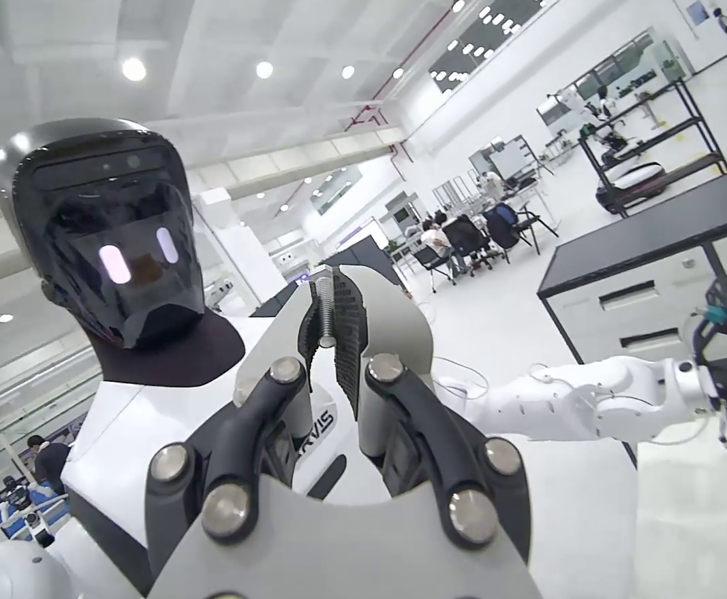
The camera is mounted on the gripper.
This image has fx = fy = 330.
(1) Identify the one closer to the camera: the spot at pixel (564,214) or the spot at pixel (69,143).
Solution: the spot at pixel (69,143)
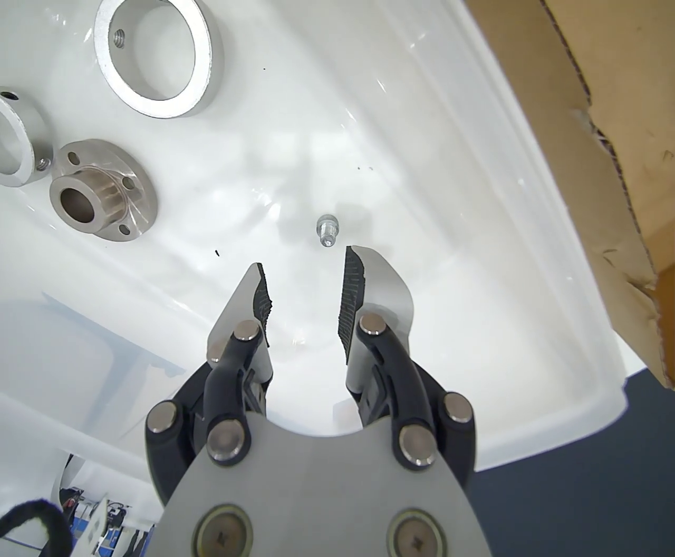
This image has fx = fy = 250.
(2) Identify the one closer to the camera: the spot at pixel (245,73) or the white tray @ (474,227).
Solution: the spot at pixel (245,73)
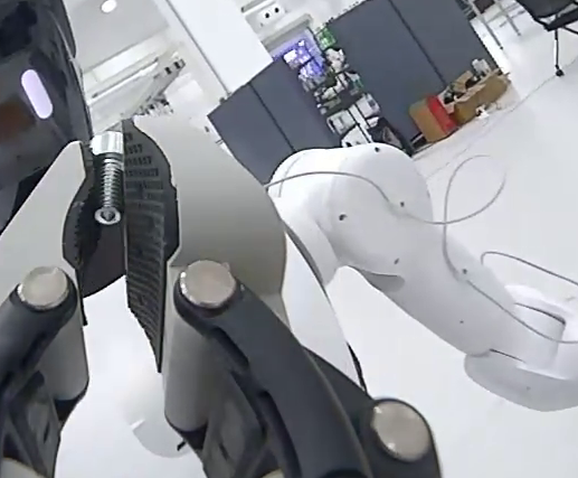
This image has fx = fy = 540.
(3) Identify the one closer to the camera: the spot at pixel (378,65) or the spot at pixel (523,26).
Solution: the spot at pixel (378,65)
